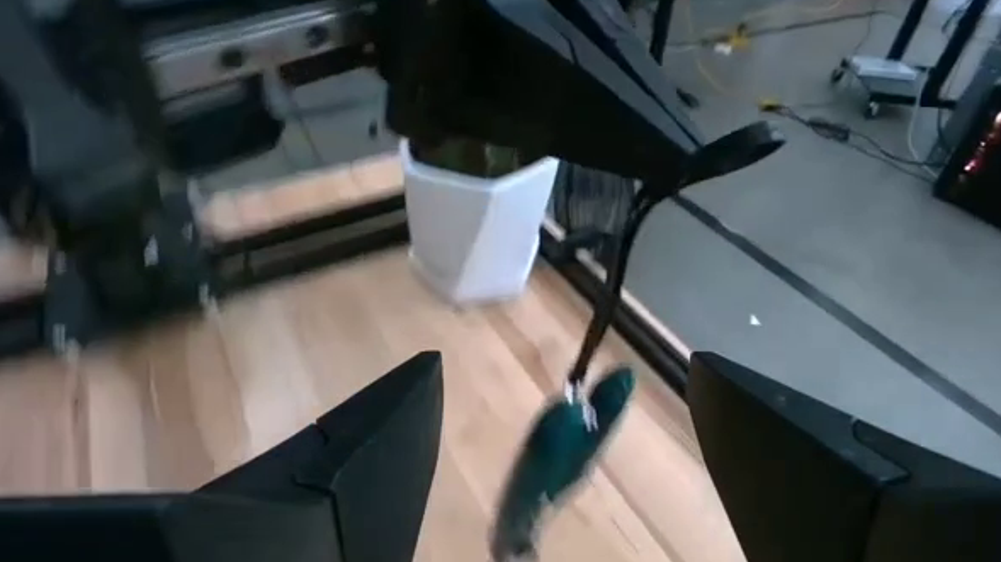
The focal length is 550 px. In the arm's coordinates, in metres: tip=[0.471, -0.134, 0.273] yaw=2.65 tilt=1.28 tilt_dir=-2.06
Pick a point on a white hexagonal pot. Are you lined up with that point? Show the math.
White hexagonal pot: pixel (476, 224)
Where the gripper would land if lowered vertically: below the picture
Error right in the picture ≈ -0.053 m
Error up in the picture ≈ 0.310 m
Picture right, in the arm's axes = (cos(yaw), sin(yaw)) = (cos(2.65), sin(2.65)) = (-0.882, 0.472)
Picture up, in the arm's axes = (-sin(yaw), cos(yaw)) = (-0.472, -0.882)
Move = error right * picture right + error up * picture up = -0.053 * (-0.882, 0.472) + 0.310 * (-0.472, -0.882) = (-0.100, -0.298) m
Target = tip + move = (0.471, -0.134) + (-0.100, -0.298) = (0.371, -0.432) m
Distance to move = sqrt((-0.100)^2 + (-0.298)^2) = 0.314 m
Lined up (within 0.02 m)? 0.314 >= 0.02, so no
